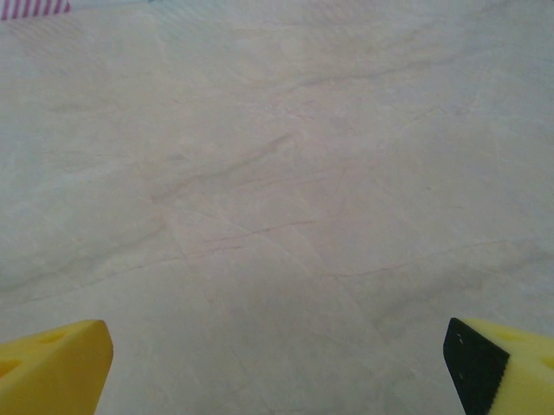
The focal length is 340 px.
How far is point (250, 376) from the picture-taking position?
5.42 inches

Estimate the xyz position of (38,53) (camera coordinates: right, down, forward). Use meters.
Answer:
(-0.229, -0.152, 0.330)

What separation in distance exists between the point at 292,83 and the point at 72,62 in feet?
0.69

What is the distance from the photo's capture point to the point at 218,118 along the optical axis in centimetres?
23.9

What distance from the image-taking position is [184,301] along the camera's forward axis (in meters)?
0.16

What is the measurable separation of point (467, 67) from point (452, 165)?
104 millimetres

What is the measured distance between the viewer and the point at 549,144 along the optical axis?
0.20m

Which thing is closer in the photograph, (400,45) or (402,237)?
(402,237)

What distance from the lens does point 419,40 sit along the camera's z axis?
0.28 meters

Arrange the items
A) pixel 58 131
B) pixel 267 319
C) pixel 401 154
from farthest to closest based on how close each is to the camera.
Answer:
pixel 58 131, pixel 401 154, pixel 267 319

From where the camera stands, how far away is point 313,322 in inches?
5.84

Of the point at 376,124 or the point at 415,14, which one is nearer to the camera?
the point at 376,124

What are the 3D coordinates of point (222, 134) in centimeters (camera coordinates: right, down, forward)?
(-3.4, -5.0, 22.9)

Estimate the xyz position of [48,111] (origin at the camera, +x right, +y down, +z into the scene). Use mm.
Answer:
(-178, -78, 268)

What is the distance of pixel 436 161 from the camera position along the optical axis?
0.645 feet

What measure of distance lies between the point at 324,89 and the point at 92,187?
0.563 ft

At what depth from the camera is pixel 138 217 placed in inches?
7.62

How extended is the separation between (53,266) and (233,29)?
253 mm

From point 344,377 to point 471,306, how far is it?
0.06 meters

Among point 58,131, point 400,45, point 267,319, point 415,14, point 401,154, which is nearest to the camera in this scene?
point 267,319

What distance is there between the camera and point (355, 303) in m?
0.15

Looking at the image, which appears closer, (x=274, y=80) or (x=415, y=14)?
(x=274, y=80)

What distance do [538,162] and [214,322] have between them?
0.637 ft
